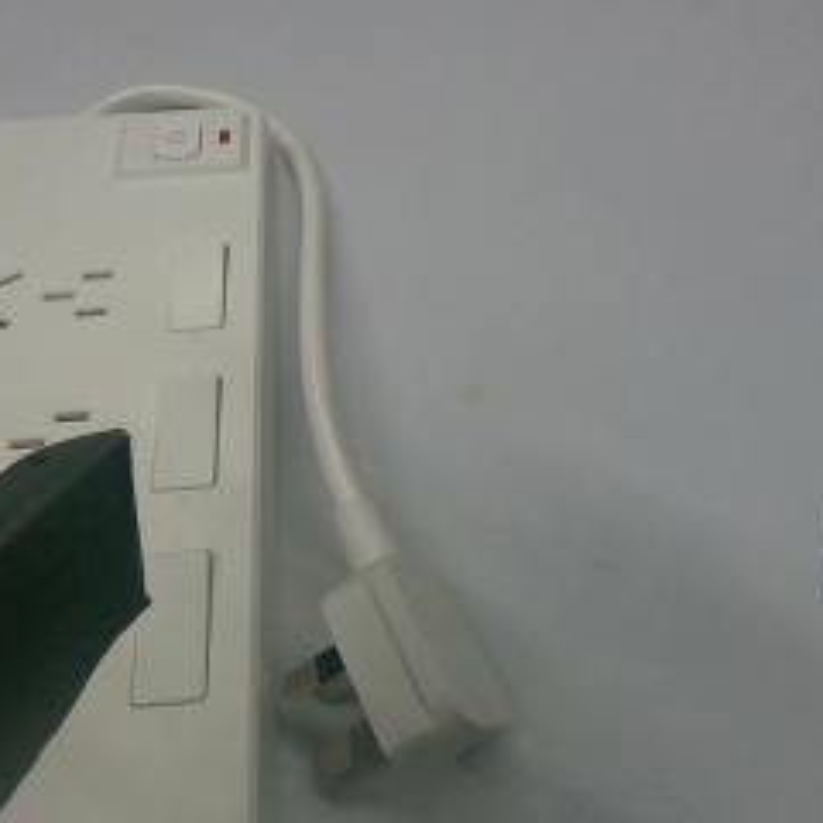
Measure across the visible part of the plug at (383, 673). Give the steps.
Real size ≈ 3.3 cm
Edges: (340, 588), (426, 759)
Apparent size = sqrt((426 - 340)^2 + (759 - 588)^2) = 191 px
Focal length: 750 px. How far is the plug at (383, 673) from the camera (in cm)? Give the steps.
Distance = focal length * real size / apparent size = 750 * 3.3 / 191 = 13.0 cm
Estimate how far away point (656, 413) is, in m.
0.200
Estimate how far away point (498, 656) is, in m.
0.164
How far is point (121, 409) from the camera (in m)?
0.170
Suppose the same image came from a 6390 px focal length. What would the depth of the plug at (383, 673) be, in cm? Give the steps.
Distance = focal length * real size / apparent size = 6390 * 3.3 / 191 = 110.4 cm
